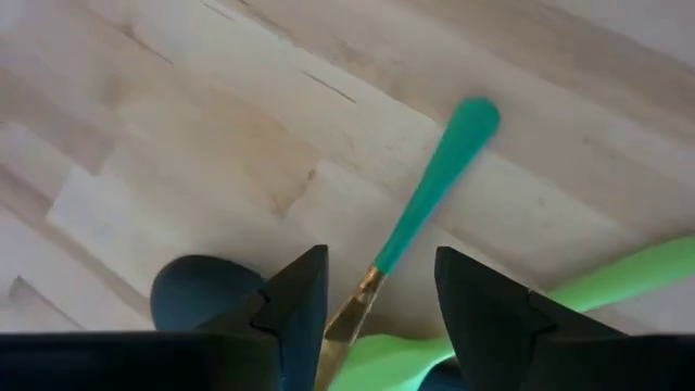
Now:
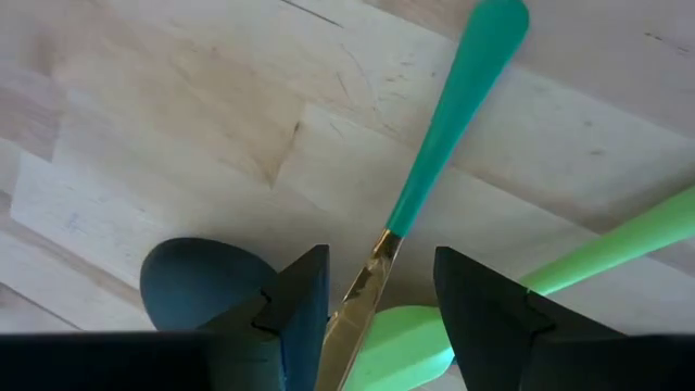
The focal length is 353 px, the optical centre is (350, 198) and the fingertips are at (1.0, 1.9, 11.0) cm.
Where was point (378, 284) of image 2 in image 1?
[362, 311]
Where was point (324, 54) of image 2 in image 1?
[340, 122]
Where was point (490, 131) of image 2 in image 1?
[465, 198]
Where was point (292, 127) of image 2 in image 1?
[307, 174]
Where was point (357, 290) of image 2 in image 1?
[345, 315]
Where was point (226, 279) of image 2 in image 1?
[230, 294]
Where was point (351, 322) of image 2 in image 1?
[338, 341]
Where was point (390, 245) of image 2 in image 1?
[376, 280]
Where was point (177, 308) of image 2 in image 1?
[181, 315]
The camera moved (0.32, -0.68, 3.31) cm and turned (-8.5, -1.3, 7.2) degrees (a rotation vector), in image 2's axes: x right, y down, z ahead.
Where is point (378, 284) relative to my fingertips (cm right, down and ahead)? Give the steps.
Match in image 1: (362, 311)
Lens distortion: small
Corrected for the turn = (362, 311) rotated by (8.5, 1.3, -7.2) degrees = (380, 253)
Shift in y = 253 − 284 = -31 px
Pixels from centre = 253 − 198 = 55 px
Depth = (focal length × move down − pixels from centre × move ahead) ÷ shift = (353 × (-0.68) − 55 × 3.31) ÷ (-31) = (-240.04 − 182.05) ÷ (-31) = -422.09 ÷ (-31) = 13.6 cm
Right of the camera = (x − centre x) × depth ÷ focal length = (378 − 350) × 13.6 ÷ 353 = 1.1 cm
Down from the camera = (y − centre y) × depth ÷ focal length = (284 − 198) × 13.6 ÷ 353 = 3.3 cm
Offset = (right, down, depth) − fingertips = (1.1, 3.3, 13.6) − (1.0, 1.9, 11.0) = (0.1, 1.4, 2.6) cm
Would closing now pinch that exact spot? no
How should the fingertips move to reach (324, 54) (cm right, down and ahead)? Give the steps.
Match in image 1: (340, 122)
Lens distortion: small
Corrected for the turn = (340, 122) rotated by (8.5, 1.3, -7.2) degrees = (334, 67)
Shift in y = 67 − 54 = 13 px
Pixels from centre = 67 − 198 = -131 px
Depth = (focal length × move down − pixels from centre × move ahead) ÷ shift = (353 × (-0.68) − (-131) × 3.31) ÷ 13 = (-240.04 − (-433.61)) ÷ 13 = 193.57 ÷ 13 = 14.9 cm
Right of the camera = (x − centre x) × depth ÷ focal length = (324 − 350) × 14.9 ÷ 353 = -1.1 cm
Down from the camera = (y − centre y) × depth ÷ focal length = (54 − 198) × 14.9 ÷ 353 = -6.1 cm
Offset = (right, down, depth) − fingertips = (-1.1, -6.1, 14.9) − (1.0, 1.9, 11.0) = (-2.1, -8.0, 3.9) cm
Would closing now pinch that exact spot? no
